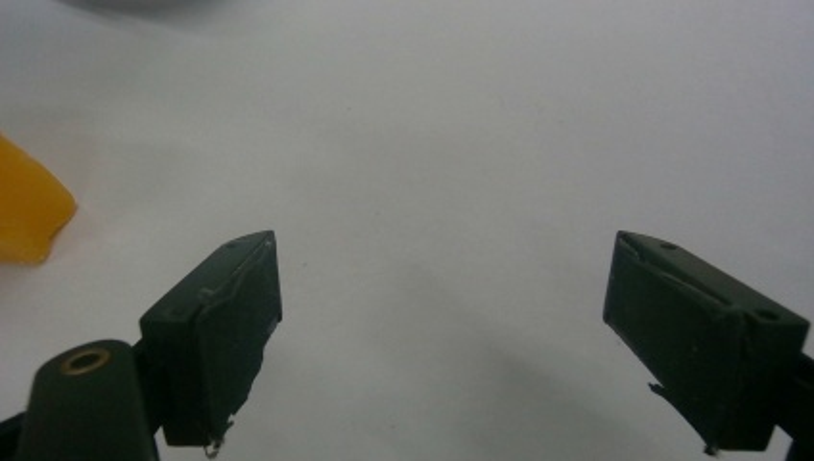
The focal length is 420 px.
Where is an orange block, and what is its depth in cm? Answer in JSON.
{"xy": [27, 216], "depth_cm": 13.5}
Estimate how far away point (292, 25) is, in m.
0.21
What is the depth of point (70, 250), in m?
0.15
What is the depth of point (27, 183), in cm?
13.4
